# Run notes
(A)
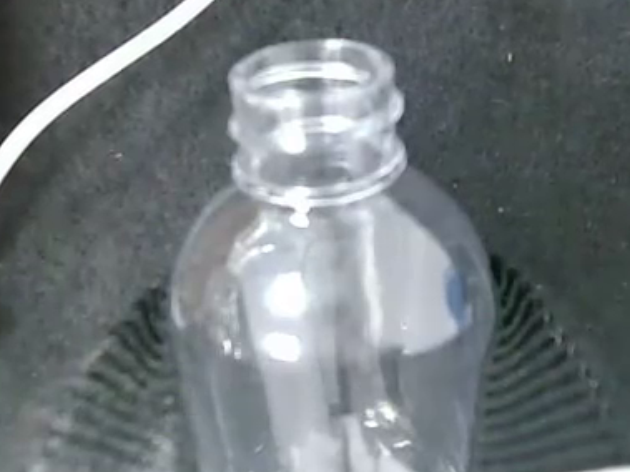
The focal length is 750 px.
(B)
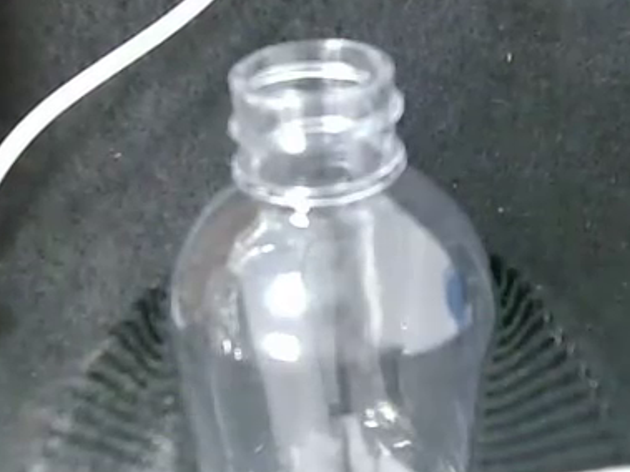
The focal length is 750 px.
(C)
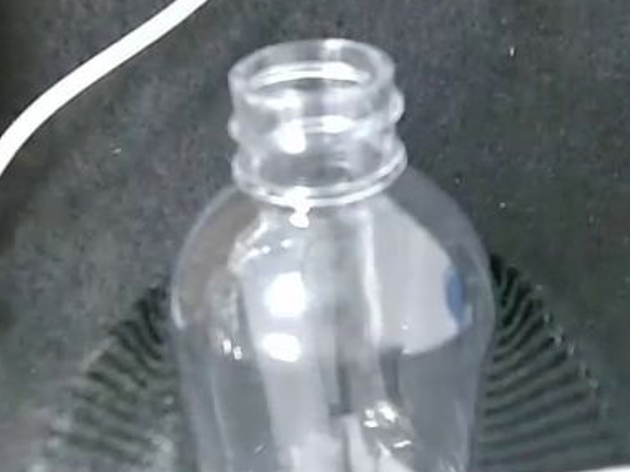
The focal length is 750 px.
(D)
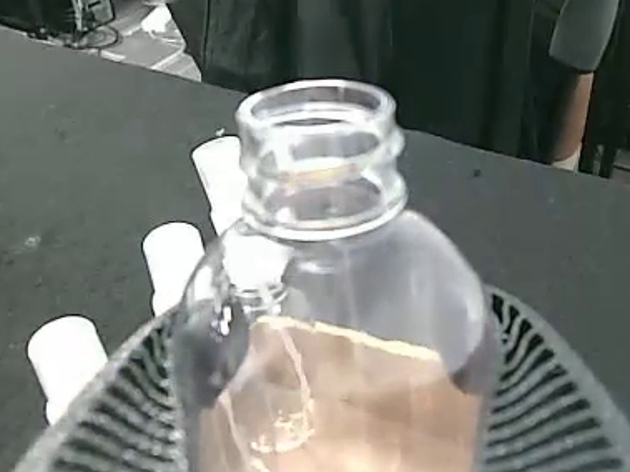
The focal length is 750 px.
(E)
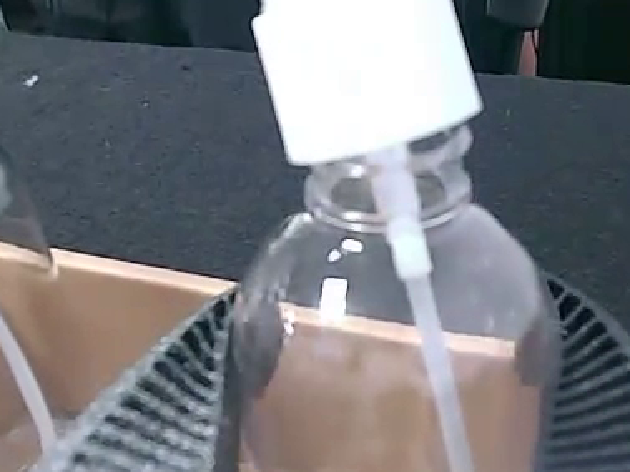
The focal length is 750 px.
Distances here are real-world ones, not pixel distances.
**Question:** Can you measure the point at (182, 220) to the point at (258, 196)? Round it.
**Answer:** about 3 cm

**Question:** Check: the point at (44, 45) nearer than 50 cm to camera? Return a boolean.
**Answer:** true

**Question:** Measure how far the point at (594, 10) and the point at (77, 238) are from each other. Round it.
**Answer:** about 166 cm

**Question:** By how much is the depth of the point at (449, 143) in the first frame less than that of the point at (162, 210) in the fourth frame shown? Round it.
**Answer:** 29 cm

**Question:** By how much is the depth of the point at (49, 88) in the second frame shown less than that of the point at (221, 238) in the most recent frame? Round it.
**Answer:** 10 cm

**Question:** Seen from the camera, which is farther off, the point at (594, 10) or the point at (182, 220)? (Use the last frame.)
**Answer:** the point at (594, 10)

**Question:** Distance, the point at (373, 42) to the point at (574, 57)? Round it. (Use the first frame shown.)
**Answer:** about 4 cm

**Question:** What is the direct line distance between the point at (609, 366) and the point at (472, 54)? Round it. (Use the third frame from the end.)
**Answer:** about 7 cm

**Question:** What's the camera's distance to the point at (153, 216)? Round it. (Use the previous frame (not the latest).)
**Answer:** about 44 cm

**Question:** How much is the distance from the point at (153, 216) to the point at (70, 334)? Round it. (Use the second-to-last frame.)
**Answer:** about 22 cm

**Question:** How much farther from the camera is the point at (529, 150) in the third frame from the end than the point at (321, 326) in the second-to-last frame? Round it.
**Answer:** 5 cm

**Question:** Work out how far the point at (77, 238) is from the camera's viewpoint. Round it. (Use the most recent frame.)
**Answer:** about 26 cm

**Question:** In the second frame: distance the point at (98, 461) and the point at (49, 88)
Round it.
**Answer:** about 9 cm

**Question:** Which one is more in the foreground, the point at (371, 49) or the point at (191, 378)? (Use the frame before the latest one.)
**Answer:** the point at (191, 378)

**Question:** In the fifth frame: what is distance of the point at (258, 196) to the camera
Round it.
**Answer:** about 27 cm

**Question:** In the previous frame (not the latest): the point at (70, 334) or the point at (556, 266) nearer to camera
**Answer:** the point at (70, 334)

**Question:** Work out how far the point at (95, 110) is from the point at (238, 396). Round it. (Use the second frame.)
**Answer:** about 7 cm

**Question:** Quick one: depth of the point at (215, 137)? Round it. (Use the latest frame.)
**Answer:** about 30 cm

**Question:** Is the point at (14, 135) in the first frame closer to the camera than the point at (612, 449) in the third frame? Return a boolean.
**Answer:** false

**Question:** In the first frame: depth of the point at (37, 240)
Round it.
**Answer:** about 16 cm

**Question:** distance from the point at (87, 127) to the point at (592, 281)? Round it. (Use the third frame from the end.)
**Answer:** about 11 cm

